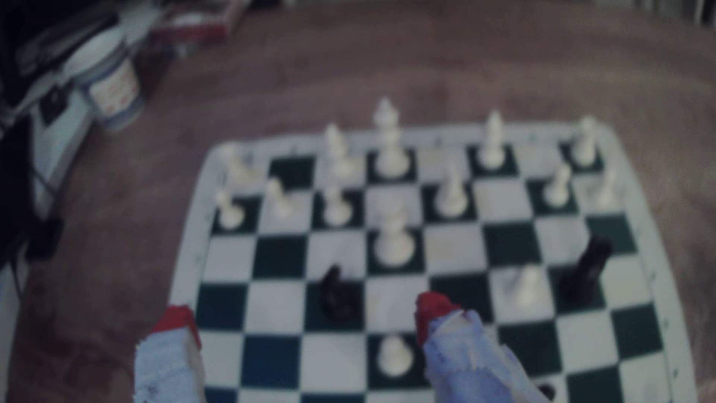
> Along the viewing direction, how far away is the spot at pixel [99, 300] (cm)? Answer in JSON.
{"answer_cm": 26.1}
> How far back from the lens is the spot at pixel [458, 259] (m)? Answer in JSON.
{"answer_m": 0.262}
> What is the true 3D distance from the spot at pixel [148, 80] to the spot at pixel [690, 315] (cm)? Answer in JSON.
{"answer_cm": 51.6}
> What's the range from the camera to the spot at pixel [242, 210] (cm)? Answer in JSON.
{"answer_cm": 29.4}
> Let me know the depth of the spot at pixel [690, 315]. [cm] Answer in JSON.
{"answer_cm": 22.2}
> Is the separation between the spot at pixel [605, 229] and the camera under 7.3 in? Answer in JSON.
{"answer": false}
